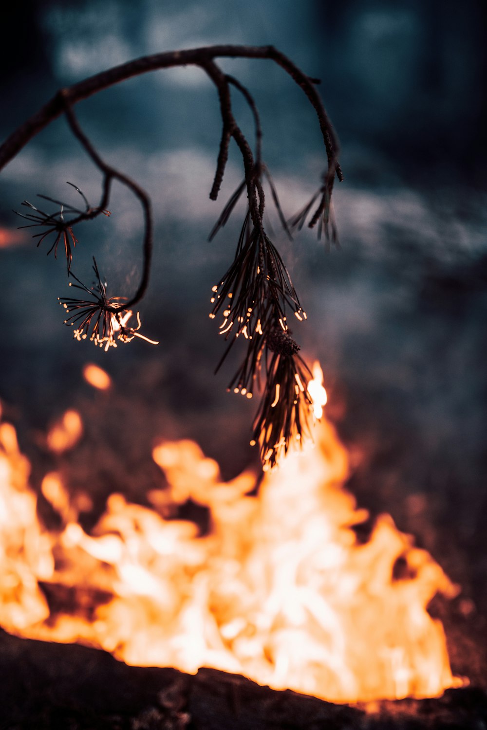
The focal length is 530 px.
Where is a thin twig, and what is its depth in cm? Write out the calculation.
Position in the image: (105, 196)
Opposite edges: (67, 104), (144, 293)
Apparent size = sqrt((144 - 67)^2 + (293 - 104)^2) = 204 px
True size: about 10.0 cm
Distance = focal length * true size / apparent size = 530 * 10.0 / 204 = 26.0 cm
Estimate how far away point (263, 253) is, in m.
0.359
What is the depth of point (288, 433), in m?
0.375
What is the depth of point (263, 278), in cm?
36.1
